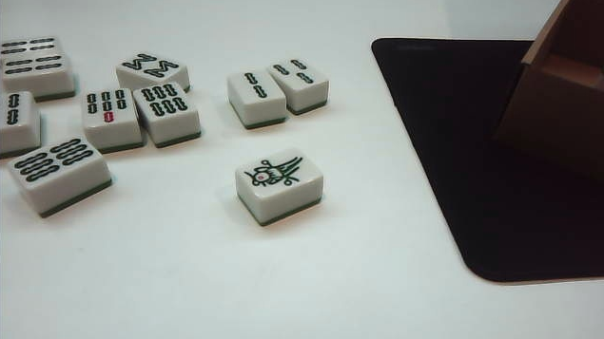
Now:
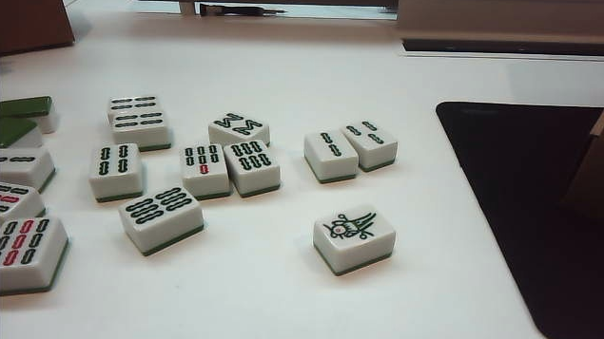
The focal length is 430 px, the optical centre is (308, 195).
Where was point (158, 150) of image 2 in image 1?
[60, 99]
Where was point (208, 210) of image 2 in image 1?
[118, 163]
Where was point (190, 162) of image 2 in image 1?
[93, 110]
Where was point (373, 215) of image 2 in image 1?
[299, 159]
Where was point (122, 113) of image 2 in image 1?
[14, 58]
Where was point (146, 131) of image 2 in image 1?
[42, 77]
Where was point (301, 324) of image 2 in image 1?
[221, 280]
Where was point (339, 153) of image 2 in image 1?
[264, 94]
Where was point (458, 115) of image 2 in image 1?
[394, 52]
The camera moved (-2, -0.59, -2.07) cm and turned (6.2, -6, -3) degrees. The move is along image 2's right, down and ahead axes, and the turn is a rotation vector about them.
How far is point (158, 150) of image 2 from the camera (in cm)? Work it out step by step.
Match in image 1: (60, 99)
Lens distortion: small
Without the rotation = (60, 99) rotated by (-6.2, 6, 3) degrees = (124, 140)
Shift in x = 124 − 158 = -34 px
Pixels from centre = 124 − 308 = -184 px
Depth = (focal length × move right − pixels from centre × move ahead) / shift = (430 × (-2) − (-184) × (-2.07)) / (-34) = (-860 − 380.88) / (-34) = -1240.88 / (-34) = 36.5 cm
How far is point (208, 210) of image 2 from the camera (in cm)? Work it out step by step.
Match in image 1: (118, 163)
Lens distortion: small
Without the rotation = (118, 163) rotated by (-6.2, 6, 3) degrees = (171, 202)
Shift in x = 171 − 208 = -37 px
Pixels from centre = 171 − 308 = -137 px
Depth = (focal length × move right − pixels from centre × move ahead) / shift = (430 × (-2) − (-137) × (-2.07)) / (-37) = (-860 − 283.59) / (-37) = -1143.59 / (-37) = 30.9 cm
